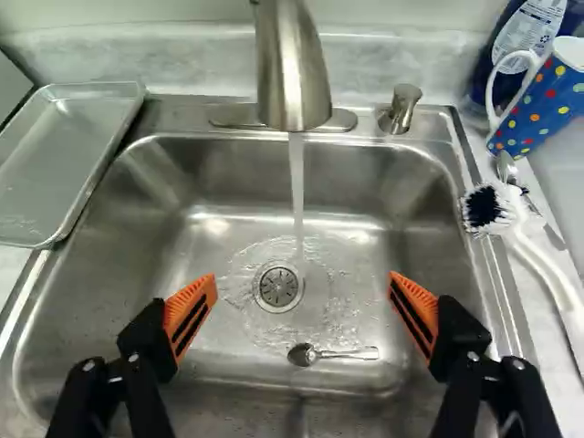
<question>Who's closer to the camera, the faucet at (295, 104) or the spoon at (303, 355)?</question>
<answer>The faucet</answer>
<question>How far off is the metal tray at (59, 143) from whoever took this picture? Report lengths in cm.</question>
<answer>36.4 cm</answer>
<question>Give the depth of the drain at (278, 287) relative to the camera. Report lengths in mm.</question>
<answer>468 mm</answer>
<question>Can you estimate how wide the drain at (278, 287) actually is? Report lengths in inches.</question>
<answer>4.1 in</answer>
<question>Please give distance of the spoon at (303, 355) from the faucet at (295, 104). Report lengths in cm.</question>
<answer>42.1 cm</answer>
